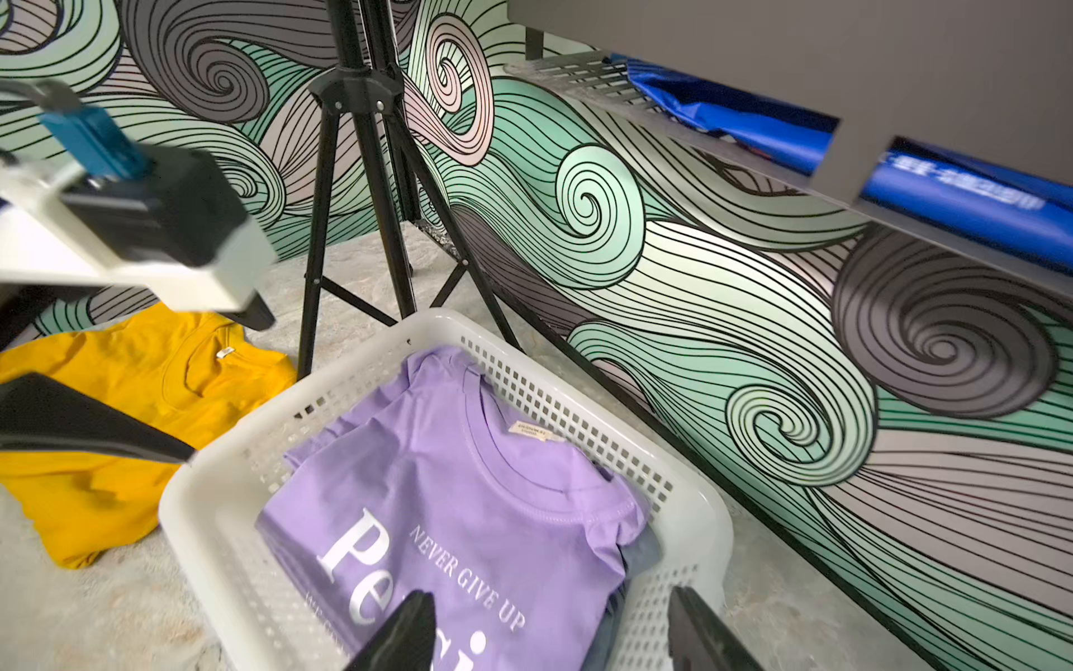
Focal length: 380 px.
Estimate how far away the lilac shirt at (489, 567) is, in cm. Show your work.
Real span ≈ 28.1 cm
Endpoints: (321, 433), (588, 646)
Span in the image = √((588 − 321)² + (646 − 433)²) = 342 px
Distance = focal length × real span / span in the image = 380 × 28.1 / 342 = 31.2 cm
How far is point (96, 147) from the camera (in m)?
0.12
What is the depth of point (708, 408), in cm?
44.4
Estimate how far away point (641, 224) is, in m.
0.40
